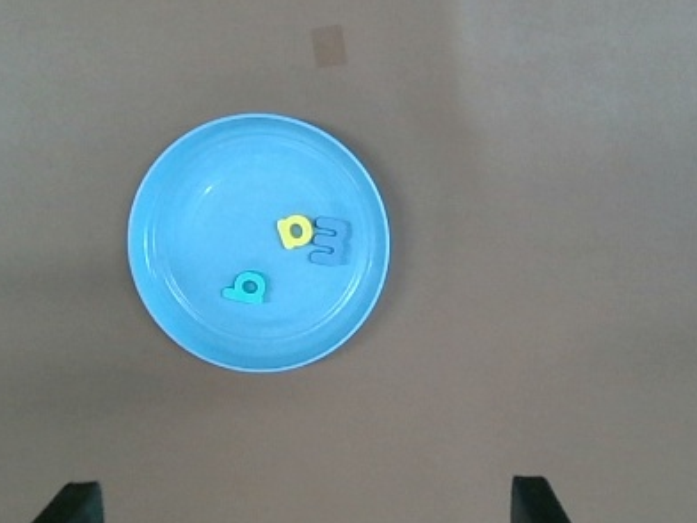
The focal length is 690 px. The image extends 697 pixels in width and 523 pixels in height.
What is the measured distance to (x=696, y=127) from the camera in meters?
0.53

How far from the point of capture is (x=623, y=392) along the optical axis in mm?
566

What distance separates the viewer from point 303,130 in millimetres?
515

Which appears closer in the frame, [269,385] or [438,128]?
[438,128]

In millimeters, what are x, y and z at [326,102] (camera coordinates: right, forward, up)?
(-17, 528, 123)

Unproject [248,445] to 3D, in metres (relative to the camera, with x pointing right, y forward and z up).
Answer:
(-0.083, 0.575, -0.151)

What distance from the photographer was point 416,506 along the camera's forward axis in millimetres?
583

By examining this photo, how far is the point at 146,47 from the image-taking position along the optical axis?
1.714ft

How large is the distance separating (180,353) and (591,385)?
1.100 feet

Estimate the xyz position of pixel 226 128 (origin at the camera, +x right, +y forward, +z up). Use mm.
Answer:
(-92, 517, 100)

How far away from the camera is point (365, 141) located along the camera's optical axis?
0.53m

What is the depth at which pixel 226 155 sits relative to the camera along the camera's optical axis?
0.53 metres

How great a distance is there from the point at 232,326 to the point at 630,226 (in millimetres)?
326

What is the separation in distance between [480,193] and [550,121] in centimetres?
7.7

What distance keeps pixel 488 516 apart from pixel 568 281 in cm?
20.9

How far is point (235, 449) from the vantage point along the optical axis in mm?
576

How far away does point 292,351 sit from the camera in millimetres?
548

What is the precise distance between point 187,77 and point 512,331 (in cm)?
32.6

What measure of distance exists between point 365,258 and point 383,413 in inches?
5.14

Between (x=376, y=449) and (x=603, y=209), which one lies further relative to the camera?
(x=376, y=449)
